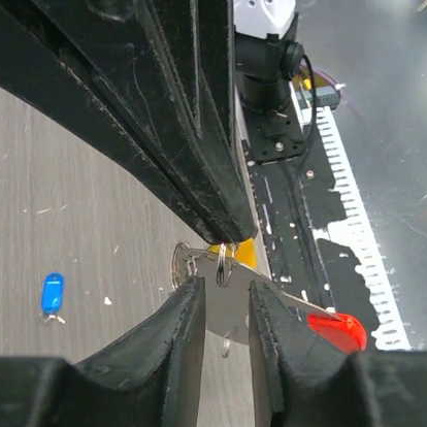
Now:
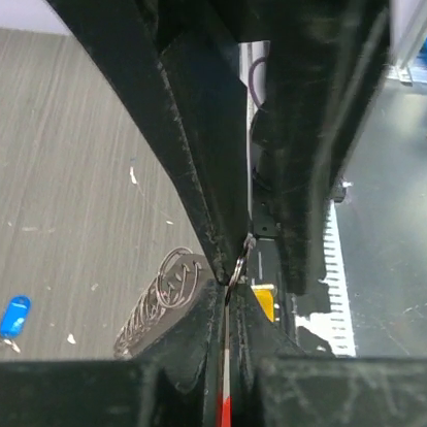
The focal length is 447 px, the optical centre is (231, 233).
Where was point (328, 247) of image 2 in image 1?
[332, 154]
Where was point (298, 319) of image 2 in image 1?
[316, 232]
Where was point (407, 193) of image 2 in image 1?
[406, 78]
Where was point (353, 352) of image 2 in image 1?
[376, 252]
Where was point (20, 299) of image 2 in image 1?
[52, 276]
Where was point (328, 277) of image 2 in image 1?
[338, 185]
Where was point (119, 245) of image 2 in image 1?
[129, 205]
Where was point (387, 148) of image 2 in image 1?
[376, 35]
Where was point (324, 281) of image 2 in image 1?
[334, 189]
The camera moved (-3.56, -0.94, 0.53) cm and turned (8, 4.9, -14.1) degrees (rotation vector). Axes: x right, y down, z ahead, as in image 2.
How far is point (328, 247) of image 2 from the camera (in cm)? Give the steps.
Match in image 1: (332, 154)
Lens distortion: small
With the camera's turn undone = (332, 154) rotated by (-8, -4.9, 14.1) degrees = (300, 239)
Parallax in x = 300 − 328 = -28 px
Pixels from centre = 300 − 231 = 69 px
Depth = (focal length × move right − pixels from centre × move ahead) ÷ parallax = (447 × (-3.56) − 69 × 0.53) ÷ (-28) = (-1591.32 − 36.57) ÷ (-28) = -1627.89 ÷ (-28) = 58.1 cm
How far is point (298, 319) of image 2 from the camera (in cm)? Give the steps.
Match in image 1: (316, 232)
Lens distortion: small
With the camera's turn undone = (316, 232) rotated by (-8, -4.9, 14.1) degrees = (268, 310)
Parallax in x = 268 − 298 = -30 px
Pixels from centre = 268 − 231 = 37 px
Depth = (focal length × move right − pixels from centre × move ahead) ÷ parallax = (447 × (-3.56) − 37 × 0.53) ÷ (-30) = (-1591.32 − 19.61) ÷ (-30) = -1610.93 ÷ (-30) = 53.7 cm
